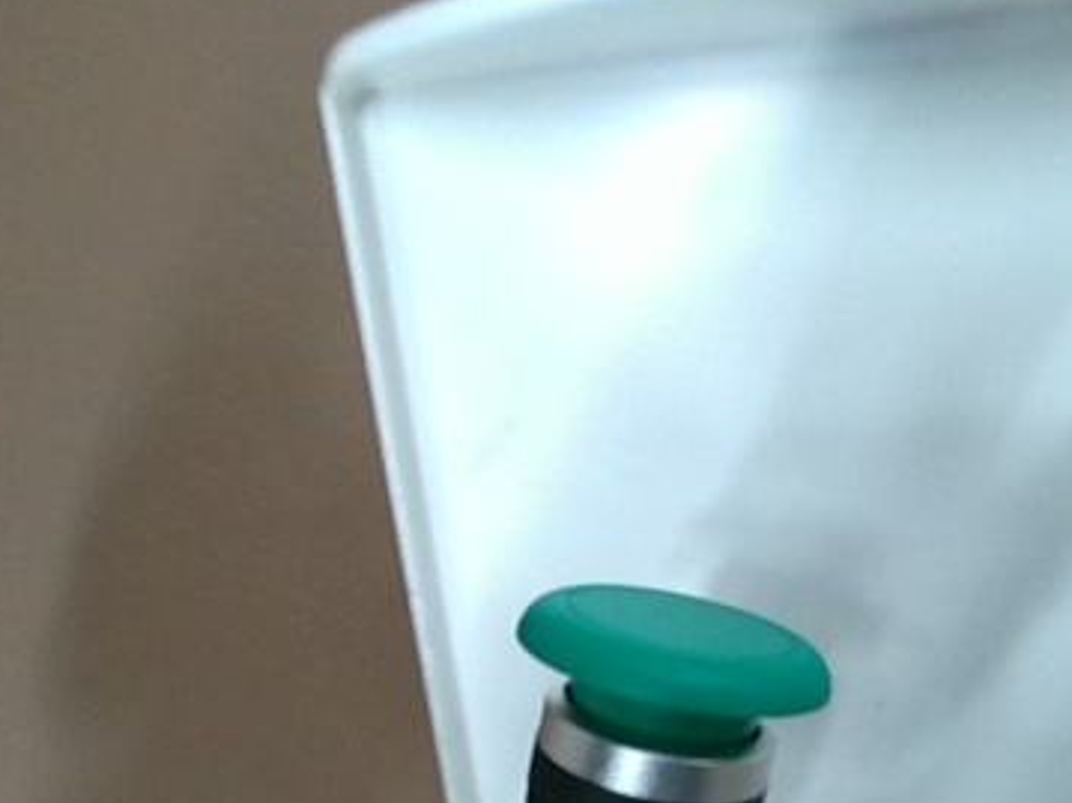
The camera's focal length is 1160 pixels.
<question>Can you tell how far the green cap at [676, 670] is from the camera? Answer in a sentence.</question>
<answer>The distance from the camera to the green cap at [676, 670] comes out to 13.3 cm.</answer>
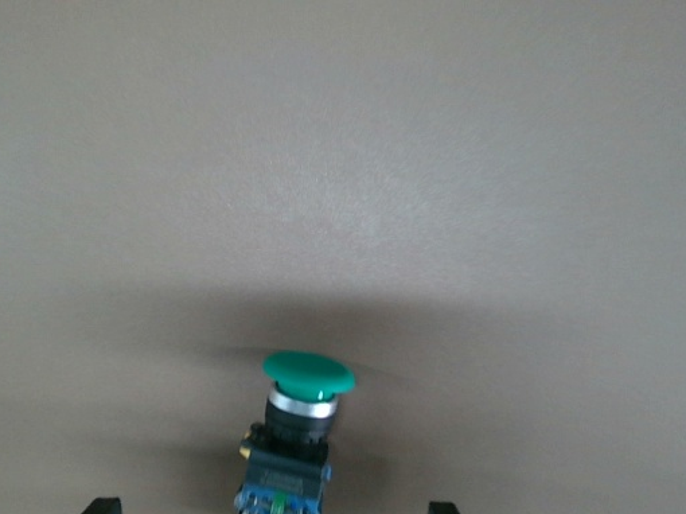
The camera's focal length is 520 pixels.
<question>Can you tell how far the green cap at [306, 376] is from the camera? Answer in a sentence.</question>
<answer>The distance from the camera to the green cap at [306, 376] comes out to 20.8 cm.</answer>
